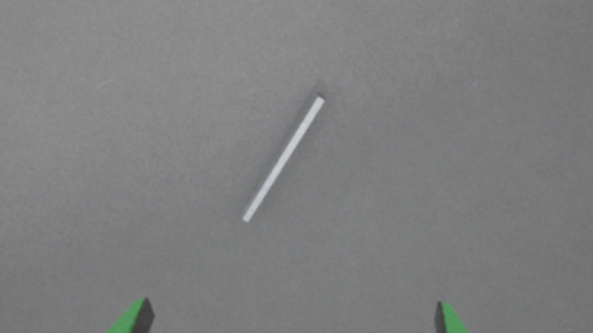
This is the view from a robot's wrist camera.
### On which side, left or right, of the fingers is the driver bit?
Left

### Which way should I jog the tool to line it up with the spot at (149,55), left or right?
Left

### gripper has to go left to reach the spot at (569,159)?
No

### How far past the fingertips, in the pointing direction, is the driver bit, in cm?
10 cm

